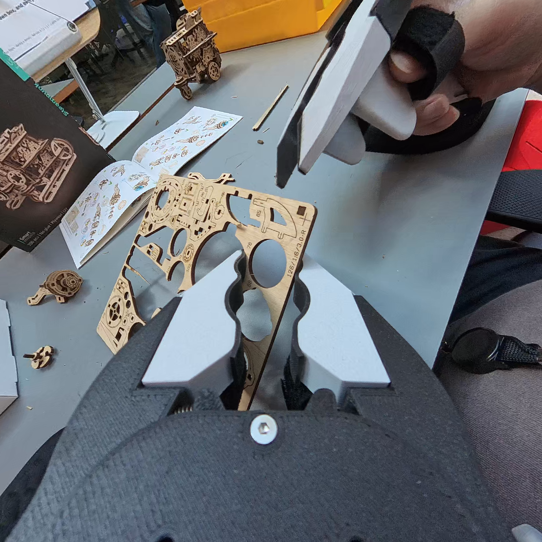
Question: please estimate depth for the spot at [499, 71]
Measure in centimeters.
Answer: approx. 14.5 centimetres

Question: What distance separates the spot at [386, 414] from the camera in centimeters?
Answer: approx. 5.6 centimetres

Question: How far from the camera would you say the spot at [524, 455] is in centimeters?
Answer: approx. 10.9 centimetres

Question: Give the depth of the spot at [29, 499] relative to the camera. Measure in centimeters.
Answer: approx. 14.7 centimetres

